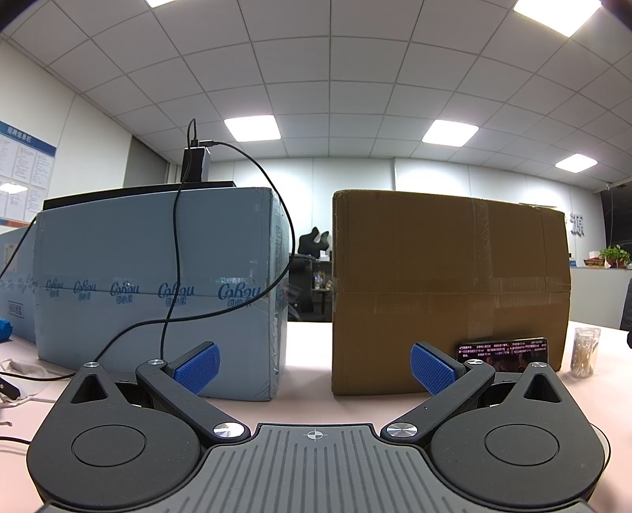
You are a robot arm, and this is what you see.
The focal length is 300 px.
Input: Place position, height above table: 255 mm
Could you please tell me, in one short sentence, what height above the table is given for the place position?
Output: The given height above the table is 255 mm.
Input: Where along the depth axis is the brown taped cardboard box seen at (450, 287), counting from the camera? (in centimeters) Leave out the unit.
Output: 36.9
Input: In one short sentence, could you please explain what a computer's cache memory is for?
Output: Cache memory keeps frequently used data close to the processor so it can be reached quickly.
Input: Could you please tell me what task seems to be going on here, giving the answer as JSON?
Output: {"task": "unclear; a gripper is held open in front of two large boxes, with a lit phone-like screen nearby"}
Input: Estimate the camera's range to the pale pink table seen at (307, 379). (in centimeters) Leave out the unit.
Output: 44.0
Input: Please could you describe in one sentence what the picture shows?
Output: A dark two-fingered gripper with blue pads is in front of a pale blue printed carton and a brown cardboard box on a pale table, with a lit screen and a small clear container nearby.
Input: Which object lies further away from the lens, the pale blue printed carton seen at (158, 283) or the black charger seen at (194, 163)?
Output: black charger
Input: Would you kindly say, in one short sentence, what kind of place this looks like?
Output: It looks like an office with a tiled ceiling and bright light panels.
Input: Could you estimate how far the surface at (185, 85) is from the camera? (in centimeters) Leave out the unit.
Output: 212.3
